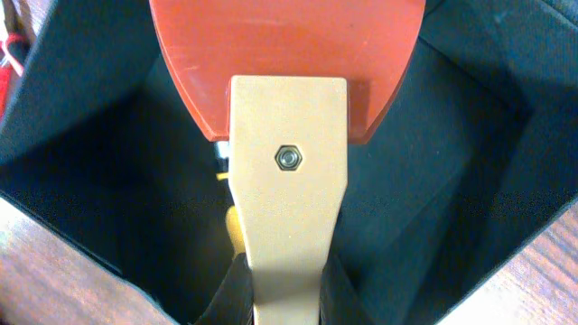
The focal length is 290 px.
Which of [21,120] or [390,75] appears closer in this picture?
[390,75]

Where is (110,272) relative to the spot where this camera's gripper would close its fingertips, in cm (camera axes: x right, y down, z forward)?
(-8.0, 1.6, 3.7)

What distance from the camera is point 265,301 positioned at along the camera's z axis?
0.276ft

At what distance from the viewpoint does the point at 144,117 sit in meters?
0.198

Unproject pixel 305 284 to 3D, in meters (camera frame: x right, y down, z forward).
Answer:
(0.006, 0.035, 0.084)

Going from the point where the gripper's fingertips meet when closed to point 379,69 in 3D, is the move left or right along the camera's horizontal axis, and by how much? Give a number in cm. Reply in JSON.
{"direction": "right", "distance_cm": 2.7}

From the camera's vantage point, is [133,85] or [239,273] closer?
[239,273]

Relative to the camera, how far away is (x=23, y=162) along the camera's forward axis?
0.140m

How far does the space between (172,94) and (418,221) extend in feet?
0.585

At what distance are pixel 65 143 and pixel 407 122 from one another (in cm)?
19.7

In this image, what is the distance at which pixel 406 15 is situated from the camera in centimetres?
8.4

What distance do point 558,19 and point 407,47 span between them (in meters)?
0.074

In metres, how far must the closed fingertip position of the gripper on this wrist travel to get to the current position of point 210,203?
0.121

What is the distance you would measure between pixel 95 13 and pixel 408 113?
0.167m

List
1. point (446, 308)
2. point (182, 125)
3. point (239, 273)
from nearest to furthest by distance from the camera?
1. point (239, 273)
2. point (446, 308)
3. point (182, 125)

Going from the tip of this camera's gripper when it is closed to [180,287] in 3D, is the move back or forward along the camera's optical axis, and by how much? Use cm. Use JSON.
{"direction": "forward", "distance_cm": 5.3}

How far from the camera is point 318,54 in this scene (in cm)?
8.4

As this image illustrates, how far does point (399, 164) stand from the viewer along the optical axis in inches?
7.11

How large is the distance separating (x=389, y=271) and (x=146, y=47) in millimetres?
197

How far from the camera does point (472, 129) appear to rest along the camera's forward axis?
0.171m

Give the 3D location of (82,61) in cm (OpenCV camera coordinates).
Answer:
(-9.7, -4.7, 13.7)

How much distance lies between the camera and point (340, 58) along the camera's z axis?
0.084m

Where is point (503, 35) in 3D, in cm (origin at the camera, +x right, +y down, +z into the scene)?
(9.9, -5.8, 13.3)

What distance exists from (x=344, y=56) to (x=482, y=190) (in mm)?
116

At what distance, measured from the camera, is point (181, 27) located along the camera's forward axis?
8.5 cm

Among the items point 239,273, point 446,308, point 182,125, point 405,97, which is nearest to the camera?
point 239,273

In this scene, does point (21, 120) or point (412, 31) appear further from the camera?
point (21, 120)
